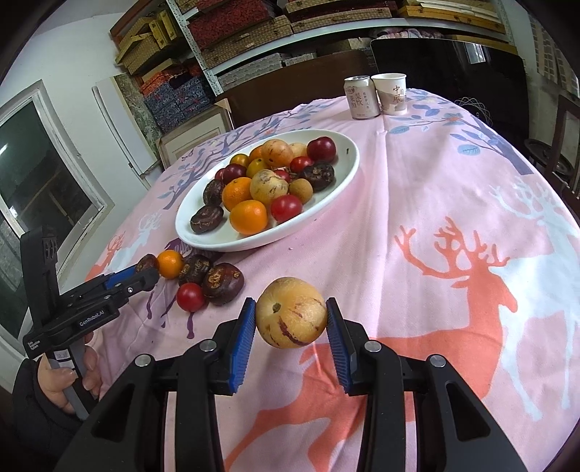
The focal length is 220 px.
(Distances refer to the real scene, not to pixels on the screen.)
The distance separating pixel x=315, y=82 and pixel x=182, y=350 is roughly 125.4 cm.
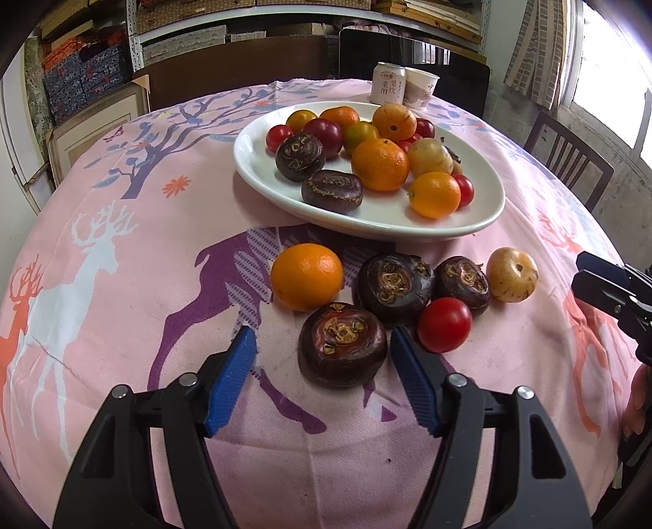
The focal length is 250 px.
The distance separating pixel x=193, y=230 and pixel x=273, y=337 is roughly 10.8 cm.
